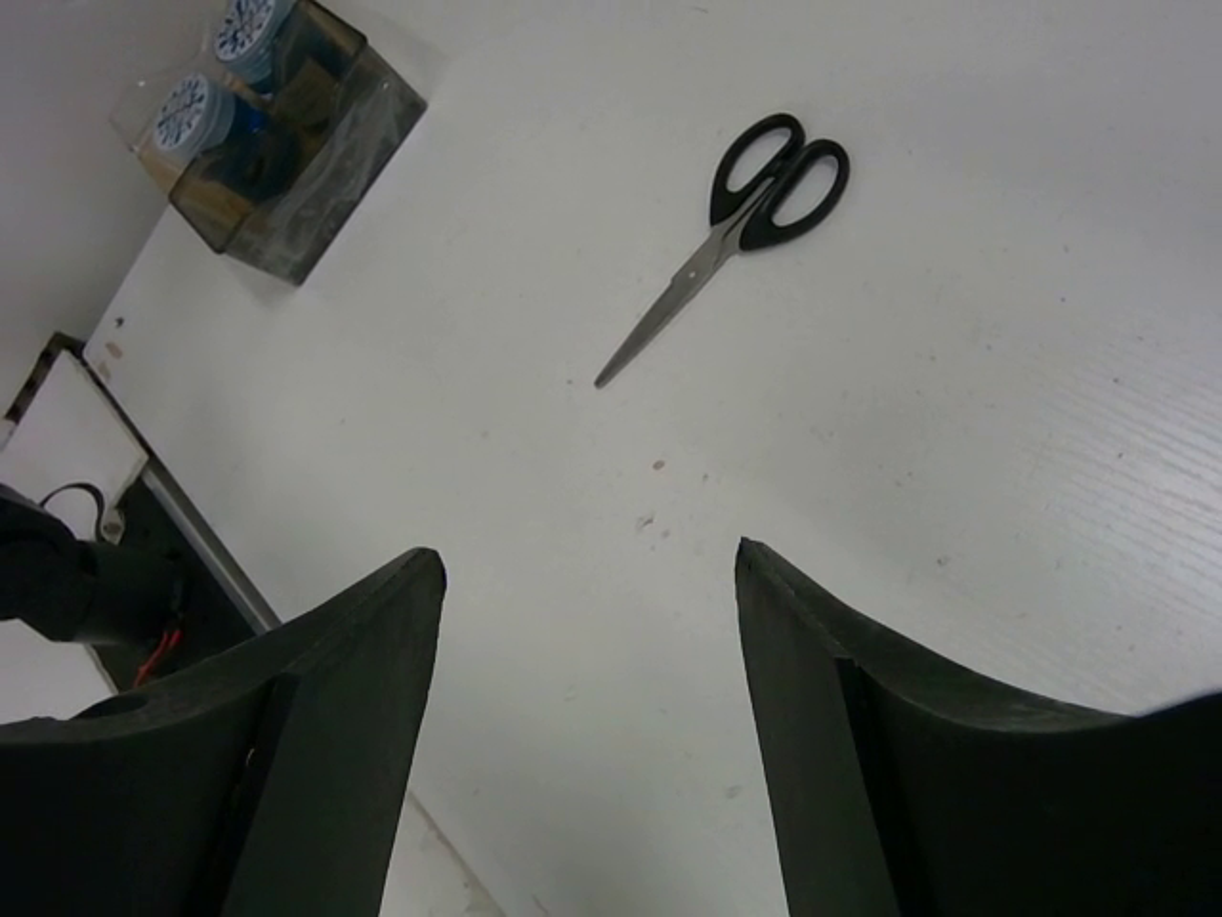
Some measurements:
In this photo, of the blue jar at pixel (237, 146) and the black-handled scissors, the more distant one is the blue jar.
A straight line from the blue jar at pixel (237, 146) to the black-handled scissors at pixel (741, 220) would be 37 cm long.
